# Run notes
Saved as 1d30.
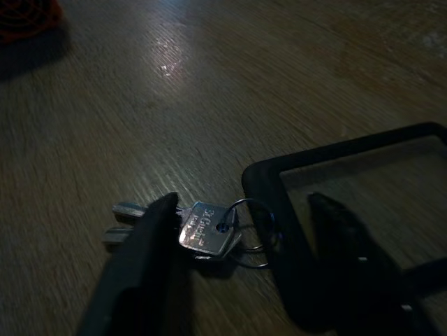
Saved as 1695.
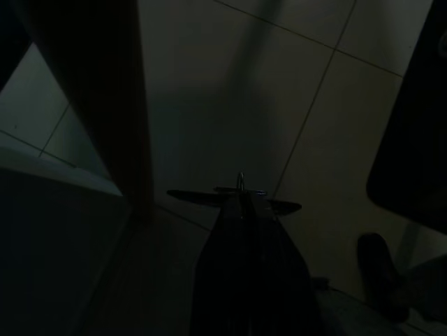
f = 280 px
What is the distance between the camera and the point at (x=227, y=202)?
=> Around 9.7 centimetres.
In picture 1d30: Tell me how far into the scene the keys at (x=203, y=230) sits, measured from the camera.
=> Around 11.1 centimetres.
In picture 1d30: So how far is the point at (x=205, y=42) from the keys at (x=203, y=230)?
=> Around 15.3 centimetres.
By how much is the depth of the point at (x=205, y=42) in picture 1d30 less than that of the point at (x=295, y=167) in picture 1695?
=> 47.2 centimetres.
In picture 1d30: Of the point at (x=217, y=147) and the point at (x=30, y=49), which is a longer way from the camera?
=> The point at (x=30, y=49).
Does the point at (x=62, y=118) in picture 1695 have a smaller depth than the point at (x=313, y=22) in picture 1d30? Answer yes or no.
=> No.
